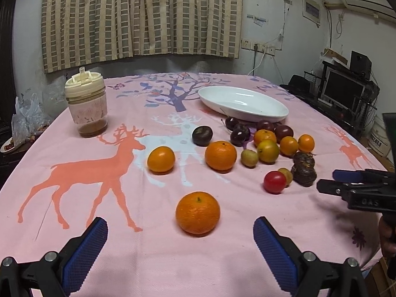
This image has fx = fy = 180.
Please work out how wide the lone orange seen at (198, 213) is.
Approximately 43mm.

closer to camera: the lidded plastic cup seen at (86, 103) or the pink deer-print tablecloth seen at (153, 268)?
The pink deer-print tablecloth.

how far is it the lone orange seen at (198, 213) to the lidded plastic cup seen at (86, 103)
Approximately 272mm.

